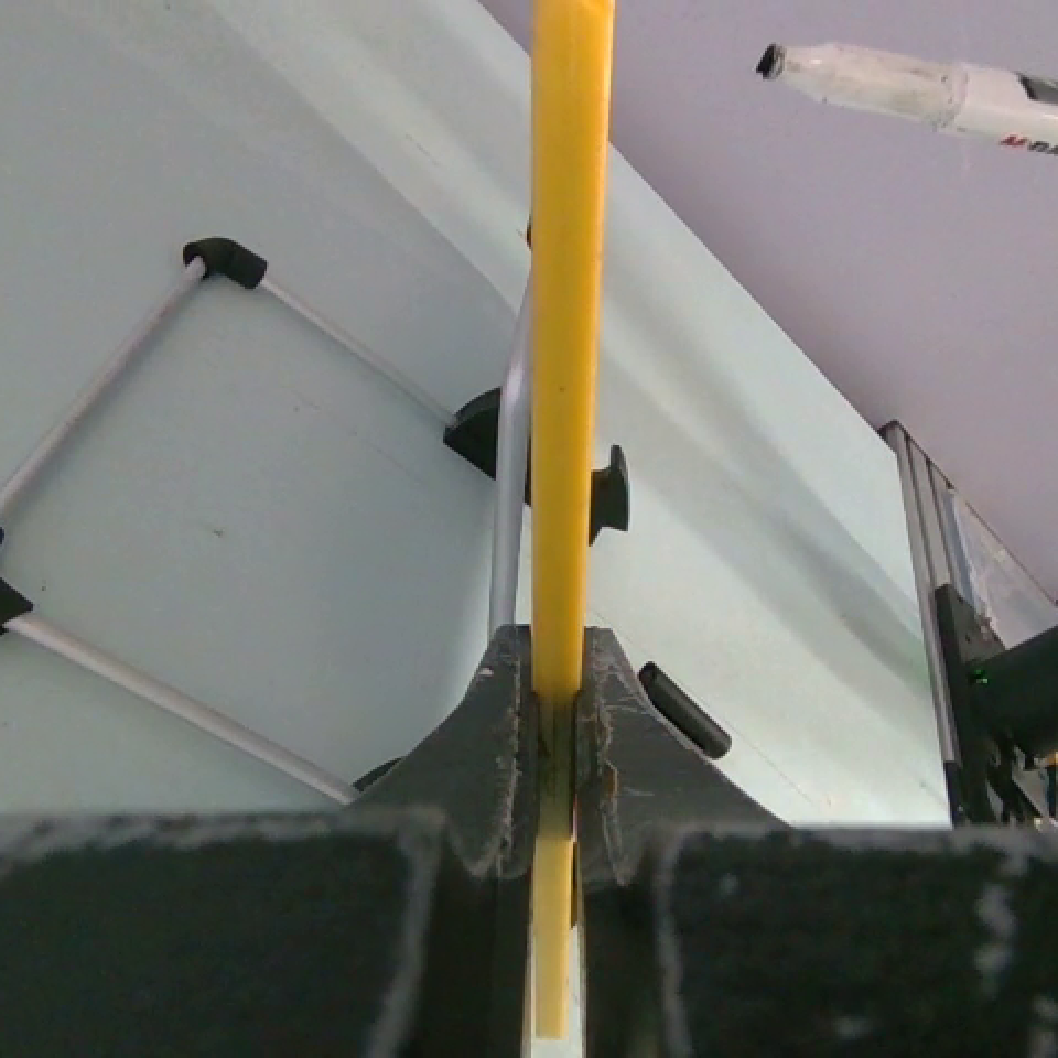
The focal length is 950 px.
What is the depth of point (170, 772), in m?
0.200
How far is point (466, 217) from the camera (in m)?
0.444
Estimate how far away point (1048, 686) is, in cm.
52.2
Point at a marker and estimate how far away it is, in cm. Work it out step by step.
Position in the image: (979, 100)
Endpoints: (990, 139), (1004, 70)
Size in pixels = √((1004 − 990)² + (139 − 70)²) = 70 px
Actual size ≈ 1.0 cm
Distance = focal length × actual size / size in pixels = 950 × 1.0 / 70 = 13.6 cm
